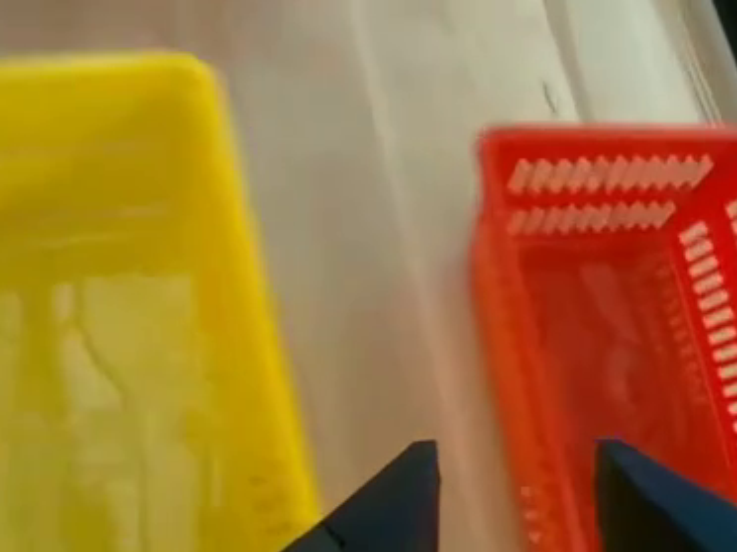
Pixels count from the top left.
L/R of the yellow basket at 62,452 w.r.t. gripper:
left
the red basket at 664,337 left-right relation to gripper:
right
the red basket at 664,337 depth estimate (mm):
254
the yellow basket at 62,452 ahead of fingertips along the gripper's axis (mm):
65
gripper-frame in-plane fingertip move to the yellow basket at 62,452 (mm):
125 left, 33 down
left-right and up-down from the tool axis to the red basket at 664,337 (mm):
69 right, 26 down
